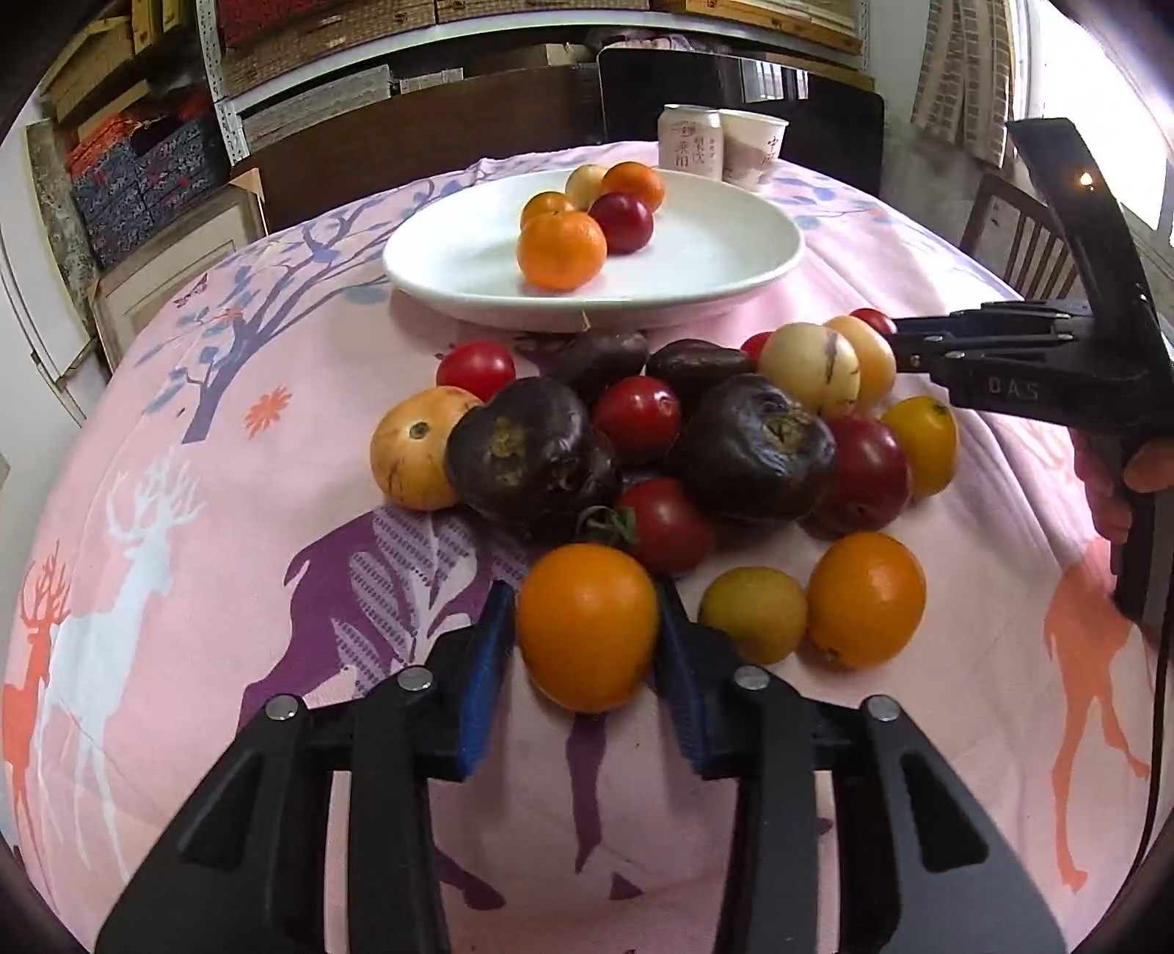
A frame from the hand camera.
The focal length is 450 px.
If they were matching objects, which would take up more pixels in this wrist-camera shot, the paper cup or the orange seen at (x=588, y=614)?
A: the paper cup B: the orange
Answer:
B
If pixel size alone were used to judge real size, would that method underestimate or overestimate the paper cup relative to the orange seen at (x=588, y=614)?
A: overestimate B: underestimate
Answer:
B
